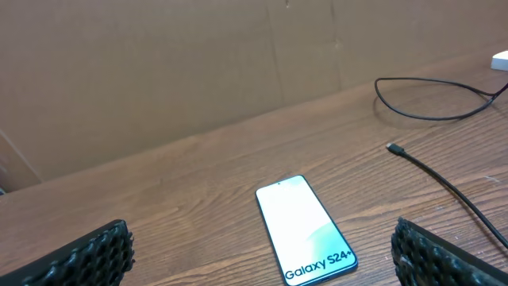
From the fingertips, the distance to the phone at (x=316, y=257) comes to 20 cm.
